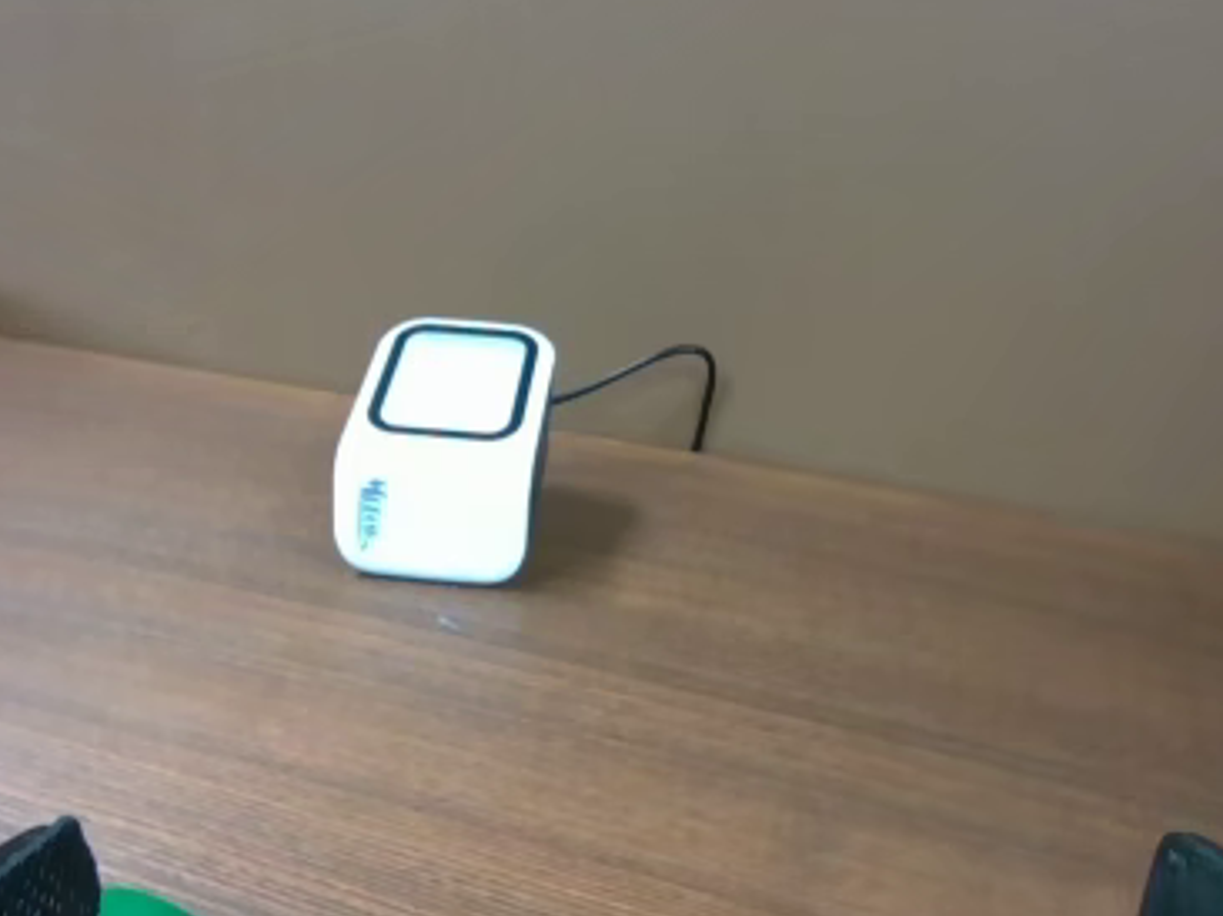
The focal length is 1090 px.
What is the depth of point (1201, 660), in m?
0.478
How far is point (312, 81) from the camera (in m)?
0.624
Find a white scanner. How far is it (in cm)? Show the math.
Position in the image: (439, 466)
Edges: (341, 439), (544, 460)
Apparent span = √((544 − 341)² + (460 − 439)²) = 204 px
Physical span ≈ 9.2 cm
Distance = focal length × physical span / apparent span = 1090 × 9.2 / 204 = 49.2 cm
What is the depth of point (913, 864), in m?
0.356
